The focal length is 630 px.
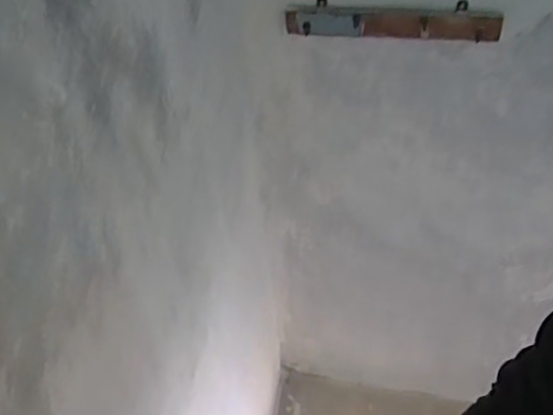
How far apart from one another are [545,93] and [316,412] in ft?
4.74

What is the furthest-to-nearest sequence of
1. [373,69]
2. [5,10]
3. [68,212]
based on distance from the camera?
1. [373,69]
2. [68,212]
3. [5,10]

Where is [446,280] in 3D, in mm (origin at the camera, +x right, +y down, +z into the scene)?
(492, 210, 1813)

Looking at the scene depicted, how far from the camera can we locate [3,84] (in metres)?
0.62

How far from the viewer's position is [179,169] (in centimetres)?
154.1

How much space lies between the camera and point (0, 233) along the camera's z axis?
2.074 feet

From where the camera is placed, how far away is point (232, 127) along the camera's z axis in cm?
153.2

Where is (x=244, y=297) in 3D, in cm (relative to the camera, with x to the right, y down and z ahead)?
(-9.5, 26.7, 185.7)

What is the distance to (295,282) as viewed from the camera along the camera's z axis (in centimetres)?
190.7

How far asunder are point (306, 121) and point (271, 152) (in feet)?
0.45

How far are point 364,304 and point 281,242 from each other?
1.055ft

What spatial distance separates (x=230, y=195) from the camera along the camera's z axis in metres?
1.67

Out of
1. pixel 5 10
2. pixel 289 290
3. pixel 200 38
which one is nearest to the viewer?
pixel 5 10

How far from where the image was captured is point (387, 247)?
5.893ft

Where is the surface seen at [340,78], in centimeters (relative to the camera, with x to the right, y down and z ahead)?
(14.8, -29.8, 145.3)

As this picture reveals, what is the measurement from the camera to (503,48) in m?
1.30

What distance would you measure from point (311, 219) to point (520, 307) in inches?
25.45

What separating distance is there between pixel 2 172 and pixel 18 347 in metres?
0.19

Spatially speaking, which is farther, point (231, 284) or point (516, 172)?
point (231, 284)

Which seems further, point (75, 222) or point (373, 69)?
point (373, 69)

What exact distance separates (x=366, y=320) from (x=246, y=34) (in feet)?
3.23

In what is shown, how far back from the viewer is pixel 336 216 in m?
1.77
